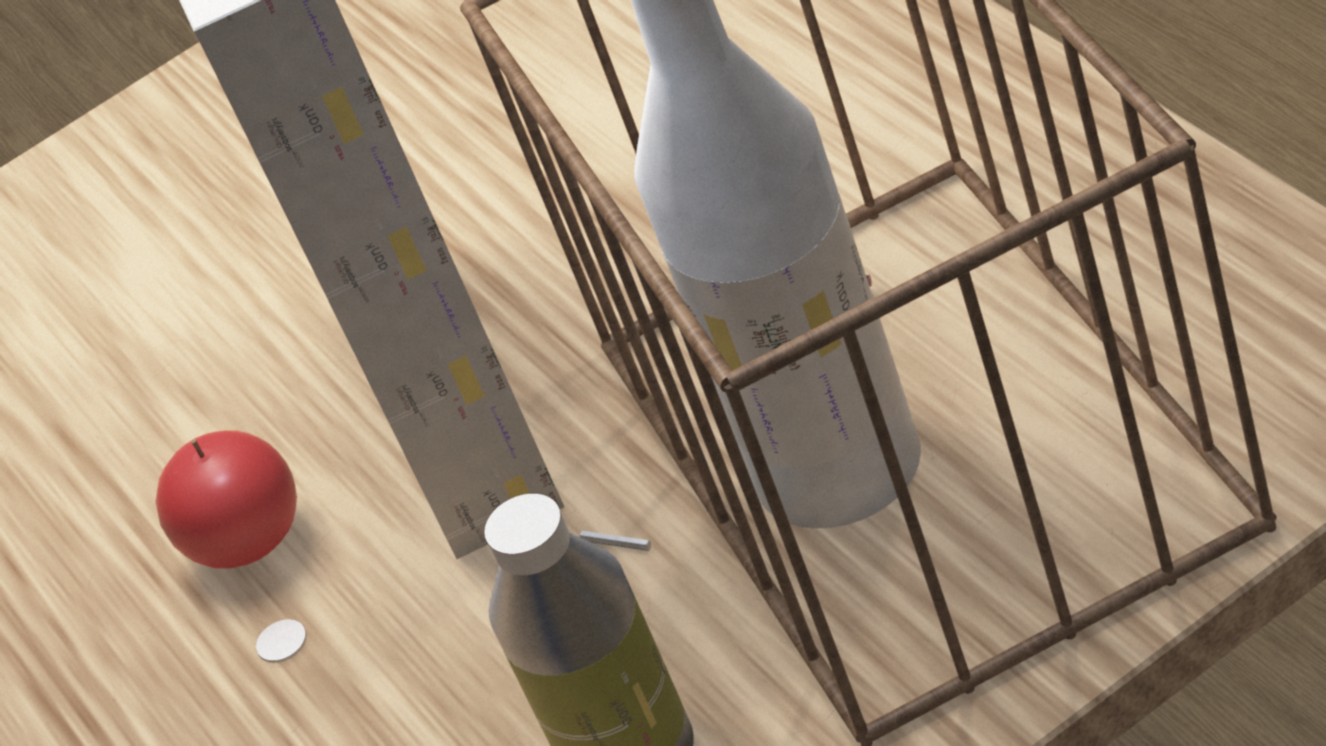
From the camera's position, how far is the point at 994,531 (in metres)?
1.285

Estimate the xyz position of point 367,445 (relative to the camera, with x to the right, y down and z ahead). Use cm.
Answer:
(-13.9, 3.4, 143.4)

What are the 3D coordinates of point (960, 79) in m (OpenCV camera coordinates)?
(0.133, -0.131, 1.355)

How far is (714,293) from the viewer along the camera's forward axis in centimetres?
122.2

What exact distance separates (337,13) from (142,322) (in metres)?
0.416

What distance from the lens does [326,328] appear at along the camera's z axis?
150.3 centimetres

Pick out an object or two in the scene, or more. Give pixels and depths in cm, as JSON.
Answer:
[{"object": "coin", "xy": [281, 641], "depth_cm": 135.6}]

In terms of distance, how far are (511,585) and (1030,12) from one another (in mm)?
1543

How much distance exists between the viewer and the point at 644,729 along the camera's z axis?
121.3 centimetres

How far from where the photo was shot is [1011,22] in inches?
59.88

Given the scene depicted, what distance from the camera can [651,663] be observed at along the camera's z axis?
1.207 meters

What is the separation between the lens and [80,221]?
5.330ft

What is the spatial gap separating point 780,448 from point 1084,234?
0.221 m

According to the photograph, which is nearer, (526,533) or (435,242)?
(526,533)

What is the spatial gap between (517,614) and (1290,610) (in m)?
1.033

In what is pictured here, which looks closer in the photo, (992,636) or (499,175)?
(992,636)

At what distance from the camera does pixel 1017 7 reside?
1.218 m

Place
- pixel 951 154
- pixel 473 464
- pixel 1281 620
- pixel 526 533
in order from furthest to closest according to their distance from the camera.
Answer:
pixel 1281 620, pixel 951 154, pixel 473 464, pixel 526 533
